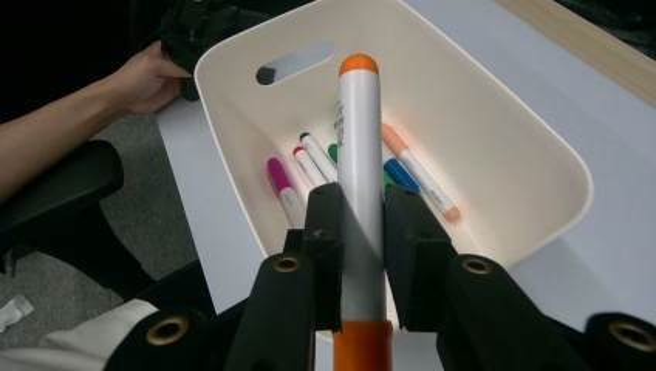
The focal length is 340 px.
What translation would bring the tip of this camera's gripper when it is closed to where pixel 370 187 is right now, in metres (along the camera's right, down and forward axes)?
(0.004, -0.006, -0.013)

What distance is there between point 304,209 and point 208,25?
244 millimetres

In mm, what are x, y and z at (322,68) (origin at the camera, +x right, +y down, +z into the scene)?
(-5, -120, 344)

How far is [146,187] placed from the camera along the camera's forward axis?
4.201 feet

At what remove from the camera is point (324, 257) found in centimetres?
7.4

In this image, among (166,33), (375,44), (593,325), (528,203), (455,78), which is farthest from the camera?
(166,33)

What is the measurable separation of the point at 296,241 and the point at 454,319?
0.138 feet

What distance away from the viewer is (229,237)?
35.3cm

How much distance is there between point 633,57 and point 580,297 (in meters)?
0.310

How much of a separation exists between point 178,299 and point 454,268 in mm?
437

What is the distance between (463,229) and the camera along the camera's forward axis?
31.8cm

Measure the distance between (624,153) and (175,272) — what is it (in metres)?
0.578

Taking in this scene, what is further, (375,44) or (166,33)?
(166,33)

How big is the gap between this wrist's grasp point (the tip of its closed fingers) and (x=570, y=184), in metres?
0.149

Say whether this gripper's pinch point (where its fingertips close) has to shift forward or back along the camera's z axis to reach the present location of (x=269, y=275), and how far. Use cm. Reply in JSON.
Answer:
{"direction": "back", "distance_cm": 4.7}

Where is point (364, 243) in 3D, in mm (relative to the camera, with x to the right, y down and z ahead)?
(10, 16, 93)

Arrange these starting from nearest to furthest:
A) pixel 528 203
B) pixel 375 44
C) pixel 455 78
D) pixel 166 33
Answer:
pixel 528 203 → pixel 455 78 → pixel 375 44 → pixel 166 33

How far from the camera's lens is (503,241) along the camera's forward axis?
11.28 inches

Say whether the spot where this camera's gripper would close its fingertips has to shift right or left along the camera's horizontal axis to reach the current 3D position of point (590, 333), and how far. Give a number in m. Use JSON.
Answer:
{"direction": "right", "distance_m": 0.034}

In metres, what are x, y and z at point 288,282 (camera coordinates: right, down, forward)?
(-0.007, 0.018, 0.064)

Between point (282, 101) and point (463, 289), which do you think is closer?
point (463, 289)

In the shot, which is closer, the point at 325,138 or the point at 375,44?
the point at 375,44

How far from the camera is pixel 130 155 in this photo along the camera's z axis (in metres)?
1.374

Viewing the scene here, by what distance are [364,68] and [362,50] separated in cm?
24.2

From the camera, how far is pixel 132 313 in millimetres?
409

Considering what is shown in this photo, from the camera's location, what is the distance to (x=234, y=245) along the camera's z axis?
348 millimetres

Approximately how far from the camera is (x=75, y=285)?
44.00 inches
